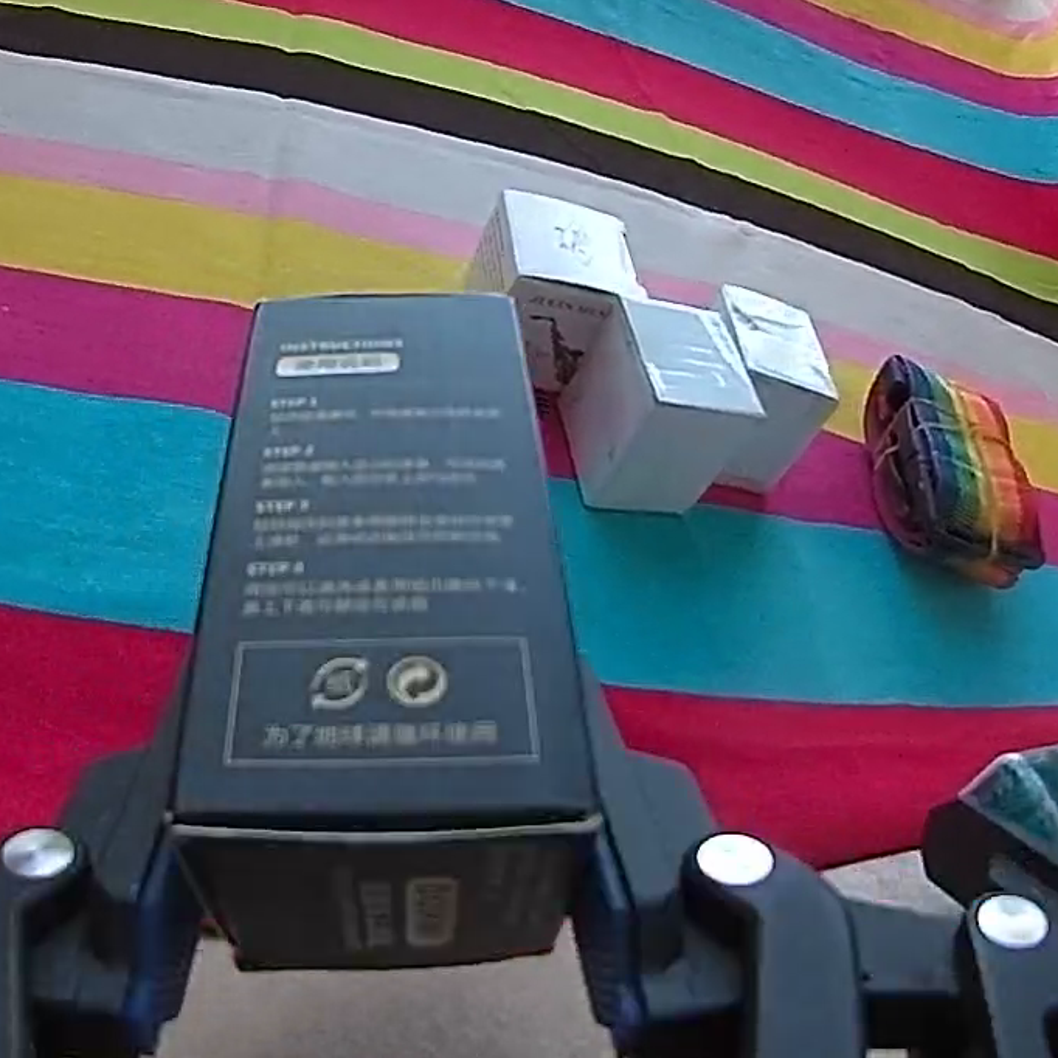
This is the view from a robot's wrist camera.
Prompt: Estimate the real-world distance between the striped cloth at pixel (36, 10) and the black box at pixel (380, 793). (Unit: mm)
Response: 379 mm

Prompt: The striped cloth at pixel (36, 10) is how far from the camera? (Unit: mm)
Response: 358 mm

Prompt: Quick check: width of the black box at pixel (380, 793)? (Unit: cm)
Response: 3.7 cm

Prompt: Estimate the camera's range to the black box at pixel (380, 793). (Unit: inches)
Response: 3.1 in

